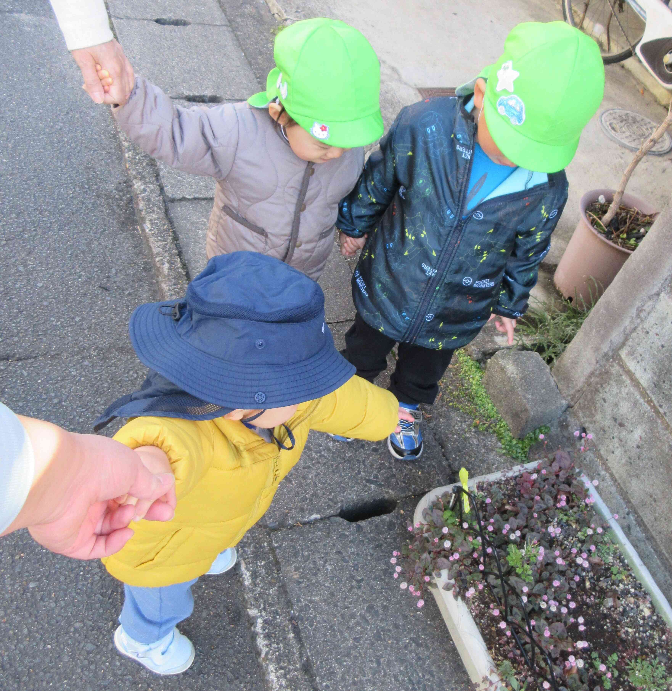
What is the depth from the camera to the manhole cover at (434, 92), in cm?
424.2
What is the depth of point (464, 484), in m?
1.925
